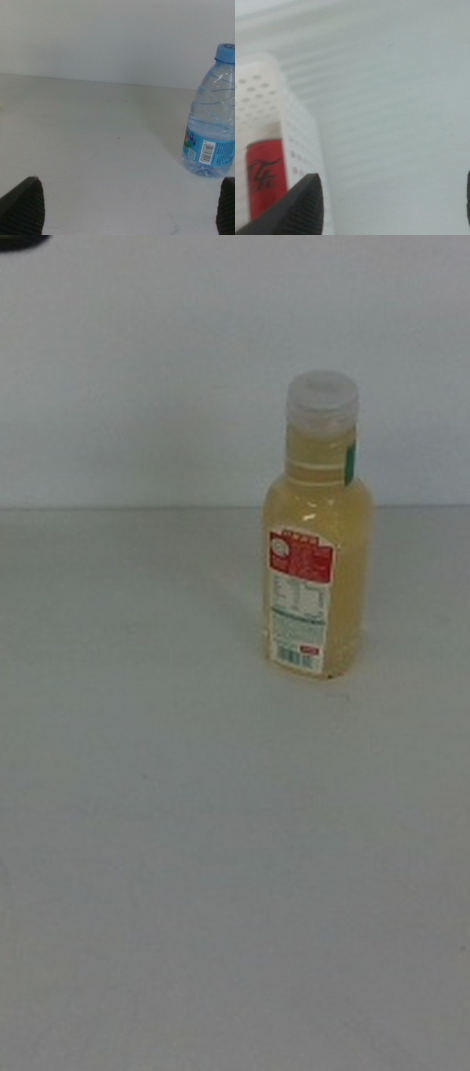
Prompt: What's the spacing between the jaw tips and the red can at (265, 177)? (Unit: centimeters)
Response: 24.5 centimeters

